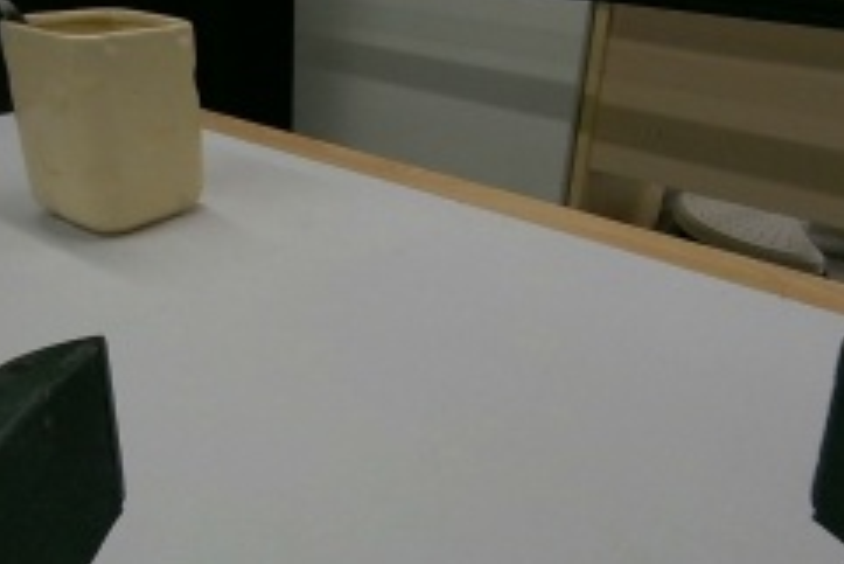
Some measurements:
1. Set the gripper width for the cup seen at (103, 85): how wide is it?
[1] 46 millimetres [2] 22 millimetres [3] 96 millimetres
[3] 96 millimetres
